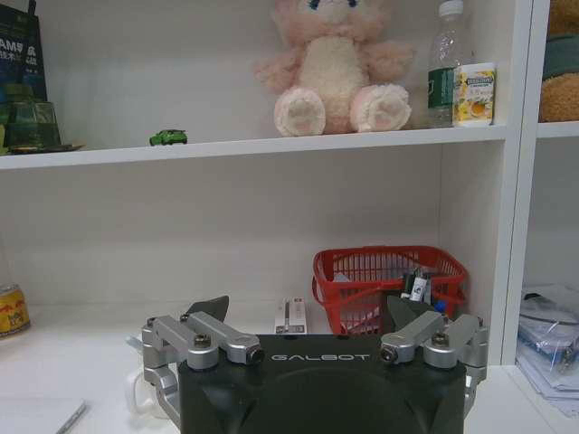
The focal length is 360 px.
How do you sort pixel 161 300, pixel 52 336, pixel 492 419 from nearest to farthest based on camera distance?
1. pixel 492 419
2. pixel 52 336
3. pixel 161 300

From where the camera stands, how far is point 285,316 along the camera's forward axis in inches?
26.05

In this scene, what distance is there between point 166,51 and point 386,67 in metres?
0.421

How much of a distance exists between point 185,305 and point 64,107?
483 mm

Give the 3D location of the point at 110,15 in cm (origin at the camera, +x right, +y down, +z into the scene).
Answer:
(-34.4, -39.4, 67.4)

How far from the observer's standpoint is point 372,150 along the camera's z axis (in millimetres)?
699

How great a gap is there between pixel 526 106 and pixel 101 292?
87.7 centimetres

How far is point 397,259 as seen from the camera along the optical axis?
2.406 feet

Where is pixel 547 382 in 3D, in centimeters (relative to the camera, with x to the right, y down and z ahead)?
(34.1, 21.3, 46.8)

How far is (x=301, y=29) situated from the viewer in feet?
1.822

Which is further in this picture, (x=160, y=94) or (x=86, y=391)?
(x=160, y=94)

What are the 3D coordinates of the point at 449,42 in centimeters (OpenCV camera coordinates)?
(23.5, -26.6, 52.4)

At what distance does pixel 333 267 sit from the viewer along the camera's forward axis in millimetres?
737

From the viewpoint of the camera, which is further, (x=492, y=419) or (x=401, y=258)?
(x=401, y=258)

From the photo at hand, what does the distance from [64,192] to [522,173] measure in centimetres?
84.9

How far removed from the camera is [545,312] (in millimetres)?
571

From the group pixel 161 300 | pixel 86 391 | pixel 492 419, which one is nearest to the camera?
pixel 492 419

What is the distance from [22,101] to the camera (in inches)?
23.87

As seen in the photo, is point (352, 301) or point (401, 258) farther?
point (401, 258)

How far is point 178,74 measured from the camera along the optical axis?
0.691m

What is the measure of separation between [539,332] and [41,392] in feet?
2.442

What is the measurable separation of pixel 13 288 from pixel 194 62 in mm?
570

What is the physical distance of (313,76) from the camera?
0.543 meters
